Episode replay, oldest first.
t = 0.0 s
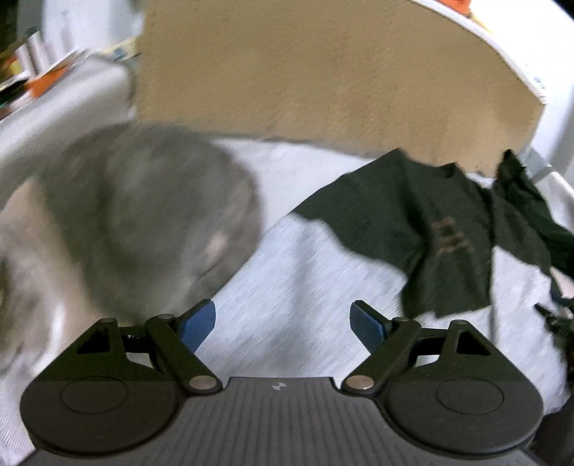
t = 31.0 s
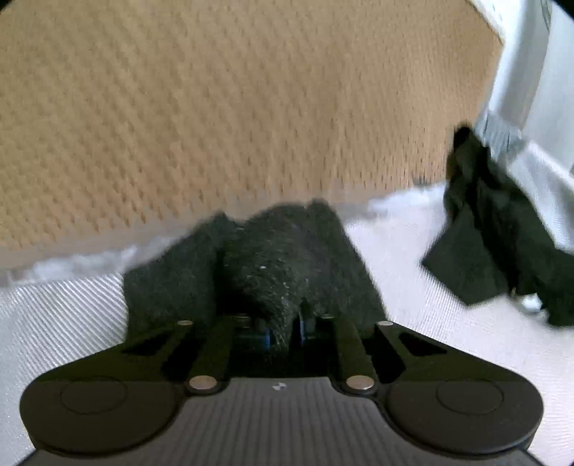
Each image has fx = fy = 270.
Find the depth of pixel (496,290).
0.244 metres
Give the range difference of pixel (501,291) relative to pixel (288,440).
0.198 metres
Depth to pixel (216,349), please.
0.080 metres
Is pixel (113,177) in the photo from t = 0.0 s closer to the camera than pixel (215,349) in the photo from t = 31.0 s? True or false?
false
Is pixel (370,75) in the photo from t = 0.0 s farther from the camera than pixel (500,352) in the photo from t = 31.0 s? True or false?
true
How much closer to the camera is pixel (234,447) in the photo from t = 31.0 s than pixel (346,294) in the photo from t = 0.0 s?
0.276 metres
